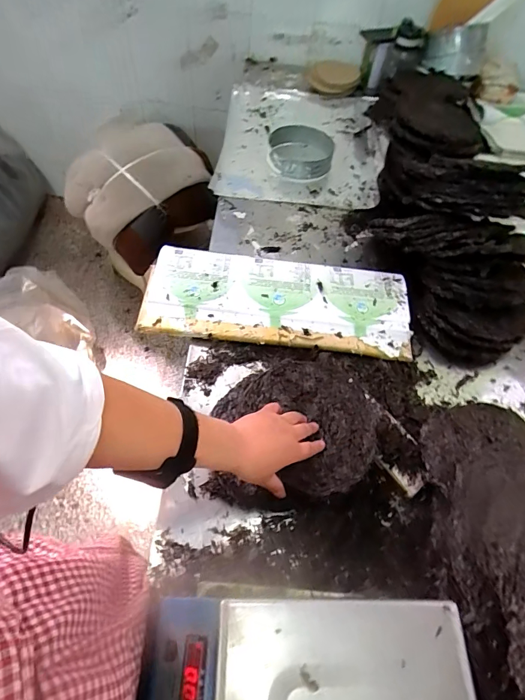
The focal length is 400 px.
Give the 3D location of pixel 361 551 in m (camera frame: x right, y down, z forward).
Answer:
(0.141, 0.287, 0.572)

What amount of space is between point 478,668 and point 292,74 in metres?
1.575

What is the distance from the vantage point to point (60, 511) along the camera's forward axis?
118.3cm

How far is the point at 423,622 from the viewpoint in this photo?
1.235 feet

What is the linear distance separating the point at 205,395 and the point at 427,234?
501 mm

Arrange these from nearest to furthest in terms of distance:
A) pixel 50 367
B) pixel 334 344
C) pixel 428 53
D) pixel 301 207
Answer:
pixel 50 367 < pixel 334 344 < pixel 301 207 < pixel 428 53

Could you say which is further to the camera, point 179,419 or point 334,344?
point 334,344

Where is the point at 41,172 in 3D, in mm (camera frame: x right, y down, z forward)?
(-1066, -853, 1930)

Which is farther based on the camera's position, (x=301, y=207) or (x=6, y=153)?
(x=6, y=153)

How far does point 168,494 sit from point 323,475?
0.771 ft

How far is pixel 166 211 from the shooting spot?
4.246 ft

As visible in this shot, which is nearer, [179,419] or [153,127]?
[179,419]

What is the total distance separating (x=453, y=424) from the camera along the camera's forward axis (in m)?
0.626

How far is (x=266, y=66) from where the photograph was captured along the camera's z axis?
1.366m

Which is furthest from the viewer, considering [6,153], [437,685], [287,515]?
[6,153]

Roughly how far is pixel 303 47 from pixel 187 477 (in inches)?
56.95

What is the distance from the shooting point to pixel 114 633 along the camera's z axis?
0.358 metres

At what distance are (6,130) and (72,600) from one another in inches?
82.40

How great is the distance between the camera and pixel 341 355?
74.5cm

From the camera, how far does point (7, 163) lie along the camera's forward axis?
5.722 feet

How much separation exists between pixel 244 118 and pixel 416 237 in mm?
751

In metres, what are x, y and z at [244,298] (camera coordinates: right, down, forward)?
(-0.035, -0.097, 0.762)

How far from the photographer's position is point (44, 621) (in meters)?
0.316
